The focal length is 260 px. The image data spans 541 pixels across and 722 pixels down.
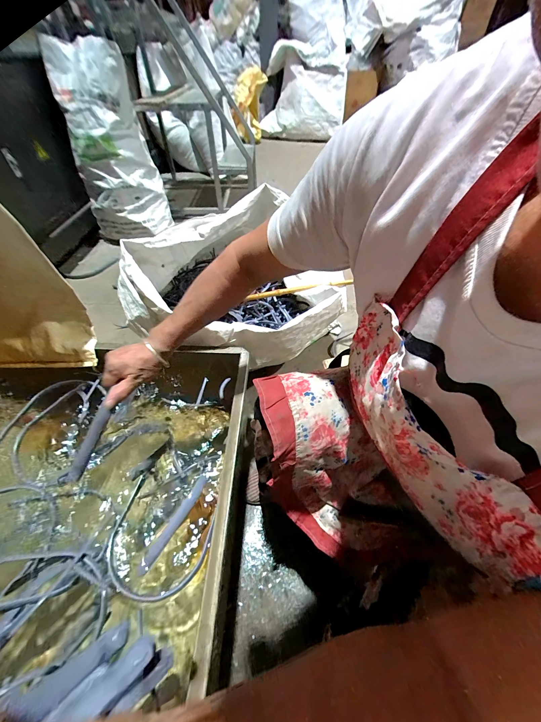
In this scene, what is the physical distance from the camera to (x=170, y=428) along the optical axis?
23.32 inches

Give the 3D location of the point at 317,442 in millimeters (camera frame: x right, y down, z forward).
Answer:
(54, 93, 300)

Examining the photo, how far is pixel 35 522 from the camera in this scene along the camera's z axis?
1.546 ft

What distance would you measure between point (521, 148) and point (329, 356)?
0.908 m

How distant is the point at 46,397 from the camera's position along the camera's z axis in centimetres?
63.0

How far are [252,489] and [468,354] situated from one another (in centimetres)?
62.9

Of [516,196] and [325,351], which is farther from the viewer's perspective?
[325,351]

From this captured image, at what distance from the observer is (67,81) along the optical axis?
1151 mm

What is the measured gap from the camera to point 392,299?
8.44 inches

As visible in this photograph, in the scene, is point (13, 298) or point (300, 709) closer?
point (300, 709)

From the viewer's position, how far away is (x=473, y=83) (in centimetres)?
14.6

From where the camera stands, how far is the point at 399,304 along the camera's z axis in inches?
8.16

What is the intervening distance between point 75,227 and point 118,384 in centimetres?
153.5

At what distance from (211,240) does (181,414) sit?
0.428 metres

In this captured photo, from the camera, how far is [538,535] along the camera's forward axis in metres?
0.142

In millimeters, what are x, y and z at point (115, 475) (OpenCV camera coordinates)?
(-348, 256, 588)

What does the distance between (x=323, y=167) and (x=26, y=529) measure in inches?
27.62

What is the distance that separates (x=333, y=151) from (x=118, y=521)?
2.012 ft

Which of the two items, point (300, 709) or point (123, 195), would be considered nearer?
point (300, 709)

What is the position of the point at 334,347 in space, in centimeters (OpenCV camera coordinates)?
(24.4, -5.0, 99.6)

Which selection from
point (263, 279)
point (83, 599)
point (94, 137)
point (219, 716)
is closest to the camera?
point (219, 716)

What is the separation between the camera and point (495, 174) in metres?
0.138

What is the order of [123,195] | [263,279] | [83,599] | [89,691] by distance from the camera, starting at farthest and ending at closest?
[123,195]
[83,599]
[263,279]
[89,691]
